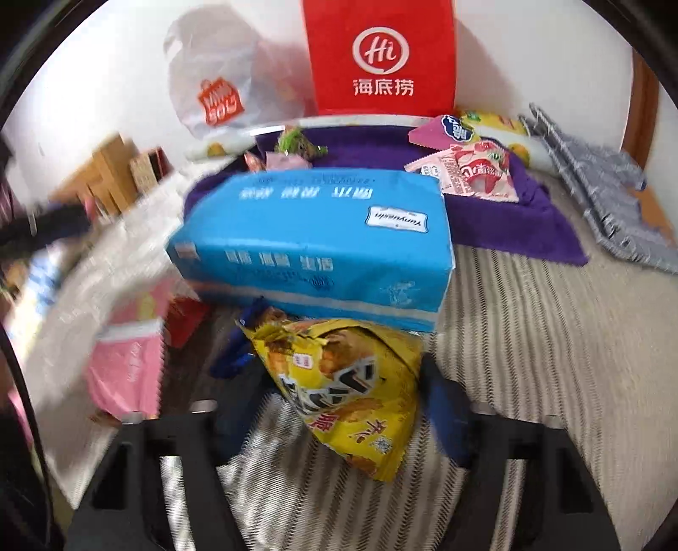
Question: Looking at this photo, is the spot at <472, 358> farther from the camera than the strawberry packet at <478, 173>?
A: No
B: Yes
Answer: A: No

Question: Camera distance of the blue tissue pack at <312, 246>?
A: 10.8 cm
B: 15.6 cm
C: 7.4 cm
Answer: A: 10.8 cm

Question: Does the gap between the lens and the spot at <336, 428> exceed 3.7 cm?
A: Yes
B: No
Answer: A: Yes

Question: What distance is the yellow snack bag at <351, 393> from the camera at?
A: 8.0 cm
B: 24.8 cm
C: 14.1 cm
D: 43.5 cm
Answer: A: 8.0 cm

Question: I'd like the distance from the camera to the spot at <266, 265>.
A: 6.3 cm
B: 12.0 cm
Answer: B: 12.0 cm

Question: Tell me how much more distant the spot at <348, 164> is than the spot at <249, 467>.
A: 19.2 cm
B: 10.2 cm
Answer: A: 19.2 cm

Question: Estimate the distance between the camera and the spot at <340, 110>.
A: 77.4 cm
B: 16.8 cm
C: 36.0 cm
Answer: C: 36.0 cm

